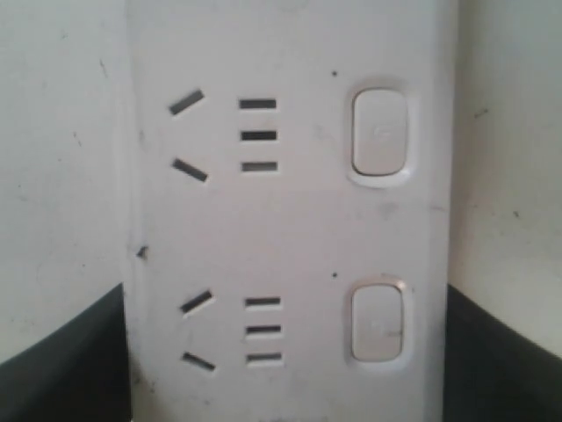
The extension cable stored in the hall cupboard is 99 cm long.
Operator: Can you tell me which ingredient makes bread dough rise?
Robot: Yeast
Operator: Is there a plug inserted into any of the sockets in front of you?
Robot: No, all the sockets are empty.
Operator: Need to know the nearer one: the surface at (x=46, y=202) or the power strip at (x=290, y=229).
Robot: the power strip at (x=290, y=229)
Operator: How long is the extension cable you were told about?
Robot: 99 cm
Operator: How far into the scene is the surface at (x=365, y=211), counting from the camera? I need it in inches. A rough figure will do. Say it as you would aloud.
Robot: three inches
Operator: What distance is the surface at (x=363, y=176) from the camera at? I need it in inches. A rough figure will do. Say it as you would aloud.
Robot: three inches
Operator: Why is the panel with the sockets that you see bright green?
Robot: The panel isn't green; it's a pale whitish-grey.
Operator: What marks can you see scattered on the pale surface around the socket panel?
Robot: Small dark specks
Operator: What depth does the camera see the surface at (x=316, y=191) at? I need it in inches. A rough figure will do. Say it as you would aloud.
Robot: three inches
